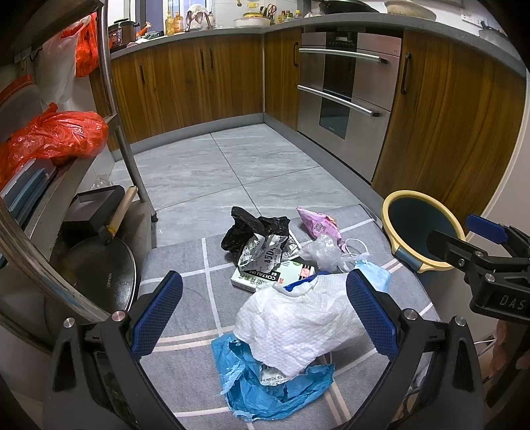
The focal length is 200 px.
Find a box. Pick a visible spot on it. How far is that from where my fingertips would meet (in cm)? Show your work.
Where the fingertips would meet: pixel (261, 270), depth ~ 13.1 cm
Box: pixel (288, 272), depth ~ 33.4 cm
Forward = object depth - fingertip depth = 33.4 - 13.1 = 20.3 cm
Right of the fingertips ~ 4.4 cm
Down from the fingertips ~ 5.8 cm
Total distance = sqrt(forward**2 + right**2 + down**2) = sqrt(20.3**2 + 4.4**2 + 5.8**2) = 21.6 cm
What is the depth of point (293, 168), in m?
1.03
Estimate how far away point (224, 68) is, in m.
1.10
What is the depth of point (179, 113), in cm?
120.6
